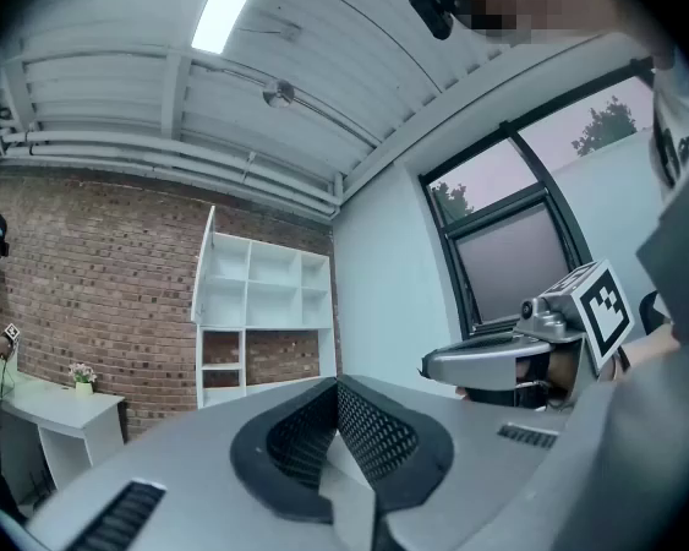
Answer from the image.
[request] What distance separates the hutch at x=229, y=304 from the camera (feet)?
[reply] The distance between the lens and the hutch at x=229, y=304 is 4.2 feet.
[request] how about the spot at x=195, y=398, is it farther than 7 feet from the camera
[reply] No.
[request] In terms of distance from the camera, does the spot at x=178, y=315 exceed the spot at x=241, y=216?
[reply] No.
